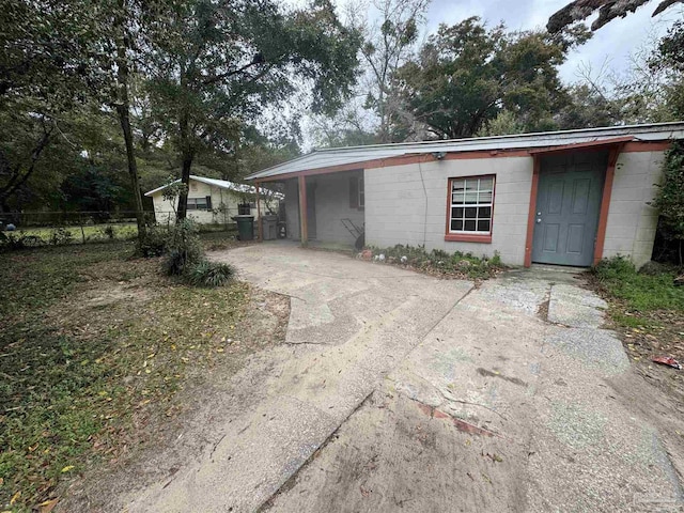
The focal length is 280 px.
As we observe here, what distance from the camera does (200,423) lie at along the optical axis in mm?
2088

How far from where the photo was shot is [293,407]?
86.7 inches

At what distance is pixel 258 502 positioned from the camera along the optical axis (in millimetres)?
1480

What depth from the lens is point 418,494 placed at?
1512 millimetres

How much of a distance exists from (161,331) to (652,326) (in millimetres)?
5981

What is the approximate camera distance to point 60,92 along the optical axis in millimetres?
3383

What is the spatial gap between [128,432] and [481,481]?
7.78 ft

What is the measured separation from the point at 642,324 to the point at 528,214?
311 centimetres

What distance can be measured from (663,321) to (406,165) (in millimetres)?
5528

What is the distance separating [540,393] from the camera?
7.49 feet

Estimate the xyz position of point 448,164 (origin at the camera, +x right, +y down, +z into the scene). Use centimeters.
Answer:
(255, -221, 668)

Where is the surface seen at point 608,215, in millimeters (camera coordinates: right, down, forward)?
(4965, -766, 5191)

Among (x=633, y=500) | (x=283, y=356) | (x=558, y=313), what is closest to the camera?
(x=633, y=500)

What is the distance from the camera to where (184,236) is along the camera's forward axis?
5.77m

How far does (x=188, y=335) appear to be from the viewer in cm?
348

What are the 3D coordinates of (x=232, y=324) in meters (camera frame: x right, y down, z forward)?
(-1.48, 0.92, 3.77)

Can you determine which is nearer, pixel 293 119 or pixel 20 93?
pixel 20 93

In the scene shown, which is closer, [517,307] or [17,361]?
[17,361]

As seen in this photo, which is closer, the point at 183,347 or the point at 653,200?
the point at 183,347

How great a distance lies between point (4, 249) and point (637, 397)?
14.9m

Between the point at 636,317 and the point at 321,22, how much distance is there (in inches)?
469

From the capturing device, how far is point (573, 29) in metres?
15.9

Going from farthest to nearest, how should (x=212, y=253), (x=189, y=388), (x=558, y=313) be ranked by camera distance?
1. (x=212, y=253)
2. (x=558, y=313)
3. (x=189, y=388)
